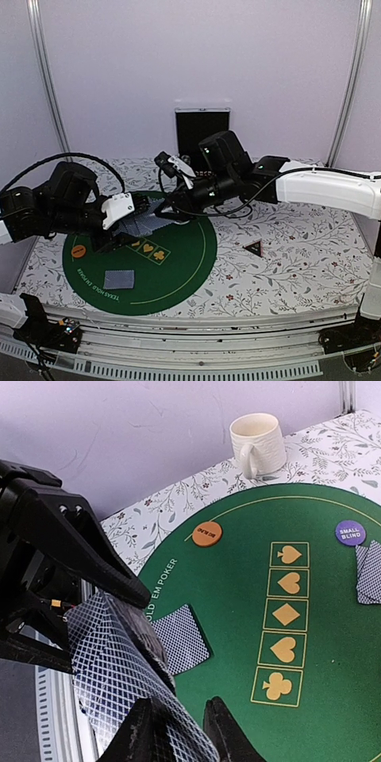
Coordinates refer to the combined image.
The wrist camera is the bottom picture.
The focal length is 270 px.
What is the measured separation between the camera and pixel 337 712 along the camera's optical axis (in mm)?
241

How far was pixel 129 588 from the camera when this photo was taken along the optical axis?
129 millimetres

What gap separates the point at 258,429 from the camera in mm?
456

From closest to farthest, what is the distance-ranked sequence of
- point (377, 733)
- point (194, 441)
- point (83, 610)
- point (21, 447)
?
point (83, 610) < point (377, 733) < point (21, 447) < point (194, 441)

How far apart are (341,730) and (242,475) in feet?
1.459

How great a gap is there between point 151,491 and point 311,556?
0.403 m

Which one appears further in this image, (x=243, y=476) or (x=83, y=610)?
(x=243, y=476)

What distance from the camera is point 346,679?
0.257m

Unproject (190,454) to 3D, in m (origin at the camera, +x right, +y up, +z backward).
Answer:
(0.003, 0.262, -0.569)

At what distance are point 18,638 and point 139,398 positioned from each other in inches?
19.30

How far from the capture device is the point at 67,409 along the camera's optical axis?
41.5 centimetres

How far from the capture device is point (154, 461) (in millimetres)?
559

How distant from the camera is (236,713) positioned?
28.0 centimetres

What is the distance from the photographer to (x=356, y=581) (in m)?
0.311

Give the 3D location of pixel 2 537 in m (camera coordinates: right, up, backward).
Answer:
(-0.085, 0.016, -0.101)

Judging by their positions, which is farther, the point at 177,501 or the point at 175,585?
the point at 177,501

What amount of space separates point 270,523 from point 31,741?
524 mm
